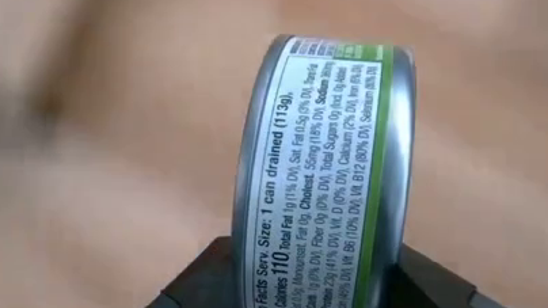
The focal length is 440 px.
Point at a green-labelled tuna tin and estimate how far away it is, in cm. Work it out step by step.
Location: (327, 137)
Opposite edges: (236, 180), (406, 201)
Size in the image = sqrt((406 - 236)^2 + (201 - 180)^2) = 171 px
Physical size ≈ 3.3 cm
Depth = focal length * physical size / size in the image = 440 * 3.3 / 171 = 8.5 cm
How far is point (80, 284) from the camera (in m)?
0.240
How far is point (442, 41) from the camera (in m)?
0.237
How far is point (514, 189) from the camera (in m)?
0.229
